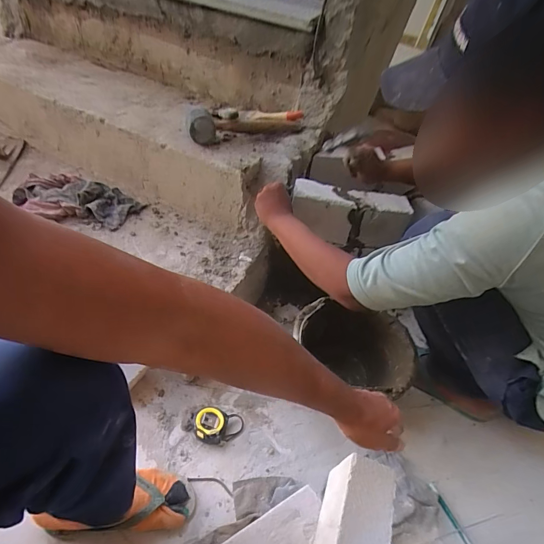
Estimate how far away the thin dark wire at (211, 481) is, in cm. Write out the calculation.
Edges: (187, 478), (232, 494)
Physical span across the view ~ 9.4 cm
Apparent span = sqrt((232 - 187)**2 + (494 - 478)**2) = 48 px
Focal length ~ 370 px
Distance = focal length * physical span / apparent span = 370 * 9.4 / 48 = 72.5 cm
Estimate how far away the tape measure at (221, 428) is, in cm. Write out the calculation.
Edges: (191, 424), (244, 424)
Physical span across the view ~ 11.0 cm
Apparent span = 244 - 191 = 53 px
Distance = focal length * physical span / apparent span = 370 * 11.0 / 53 = 76.8 cm
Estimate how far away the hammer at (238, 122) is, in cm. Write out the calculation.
Edges: (187, 127), (303, 127)
Physical span across the view ~ 29.7 cm
Apparent span = 303 - 187 = 116 px
Distance = focal length * physical span / apparent span = 370 * 29.7 / 116 = 94.7 cm
